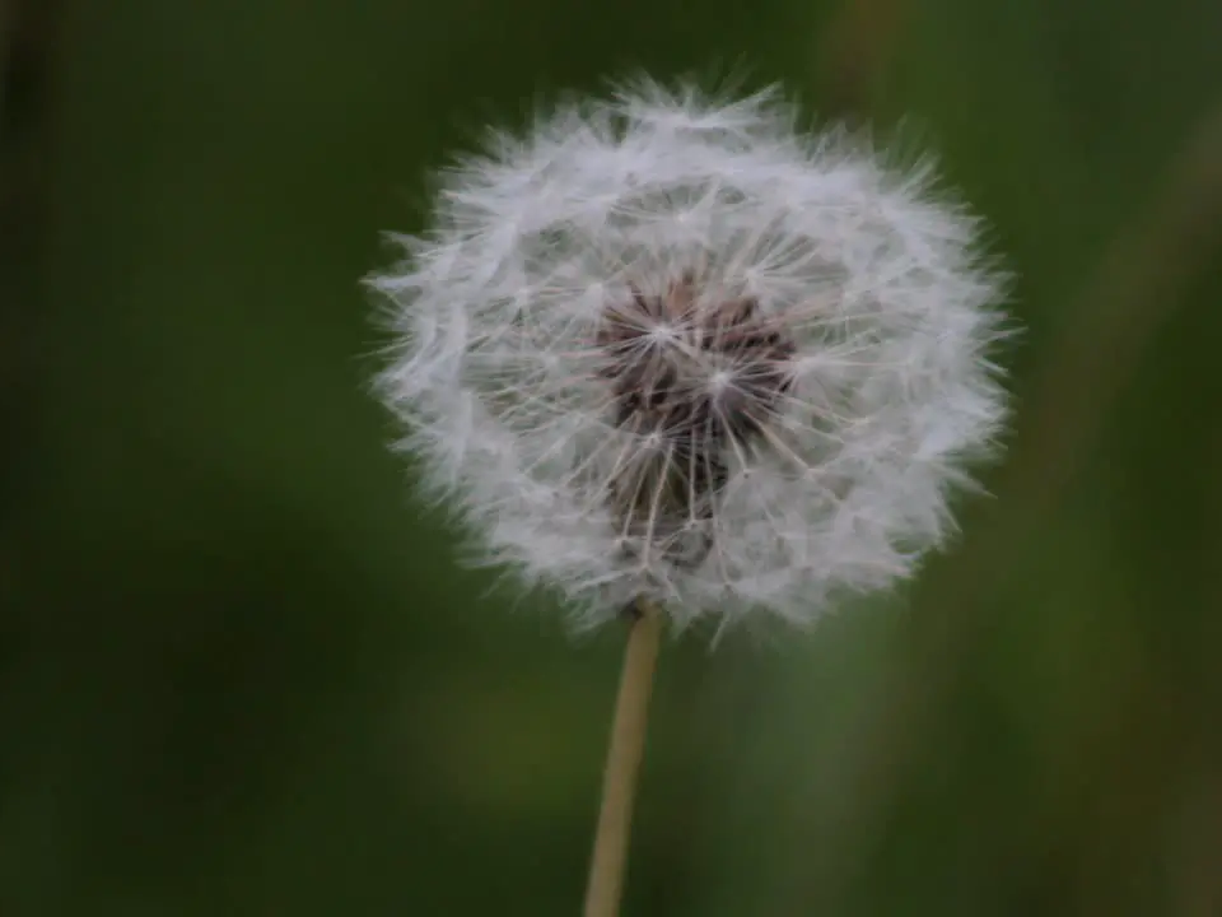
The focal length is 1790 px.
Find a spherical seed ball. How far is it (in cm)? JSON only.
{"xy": [694, 355], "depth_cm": 11.2}
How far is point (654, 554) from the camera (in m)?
0.11
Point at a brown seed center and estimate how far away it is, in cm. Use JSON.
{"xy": [688, 406], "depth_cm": 11.2}
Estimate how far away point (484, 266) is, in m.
0.12
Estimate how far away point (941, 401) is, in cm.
12.2
